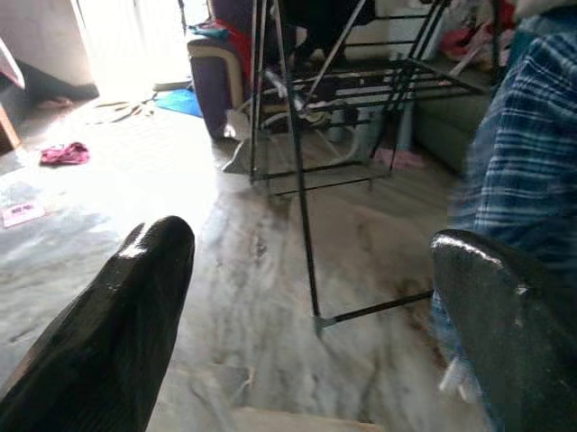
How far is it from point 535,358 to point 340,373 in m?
0.890

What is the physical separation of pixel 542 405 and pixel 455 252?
0.118 ft

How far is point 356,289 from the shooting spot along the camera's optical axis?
1.079m

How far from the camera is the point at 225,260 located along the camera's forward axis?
3.843ft

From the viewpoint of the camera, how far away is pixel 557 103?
26.0cm

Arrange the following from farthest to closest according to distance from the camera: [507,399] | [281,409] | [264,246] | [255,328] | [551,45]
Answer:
[264,246] → [255,328] → [281,409] → [551,45] → [507,399]

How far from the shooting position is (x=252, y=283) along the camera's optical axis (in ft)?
3.595

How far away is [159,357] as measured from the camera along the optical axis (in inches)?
3.03

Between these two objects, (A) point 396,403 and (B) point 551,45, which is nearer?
(B) point 551,45

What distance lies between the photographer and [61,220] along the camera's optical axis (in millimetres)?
1321

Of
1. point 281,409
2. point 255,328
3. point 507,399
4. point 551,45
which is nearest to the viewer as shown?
point 507,399

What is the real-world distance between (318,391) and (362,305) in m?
0.283

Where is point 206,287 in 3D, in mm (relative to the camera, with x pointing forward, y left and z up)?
(1080, 253, -216)

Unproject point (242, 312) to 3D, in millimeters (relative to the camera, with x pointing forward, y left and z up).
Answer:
(1011, 134, -272)

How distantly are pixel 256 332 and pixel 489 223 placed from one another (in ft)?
2.575

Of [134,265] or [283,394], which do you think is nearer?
[134,265]

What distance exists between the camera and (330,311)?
101.6 centimetres

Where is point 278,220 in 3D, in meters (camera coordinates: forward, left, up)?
(1.342, 0.048, -0.019)

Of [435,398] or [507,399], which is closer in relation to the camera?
[507,399]

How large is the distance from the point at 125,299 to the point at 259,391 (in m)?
0.868

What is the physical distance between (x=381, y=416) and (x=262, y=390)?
0.272 m

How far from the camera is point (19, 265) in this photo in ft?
3.763

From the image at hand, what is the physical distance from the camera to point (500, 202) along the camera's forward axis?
278mm
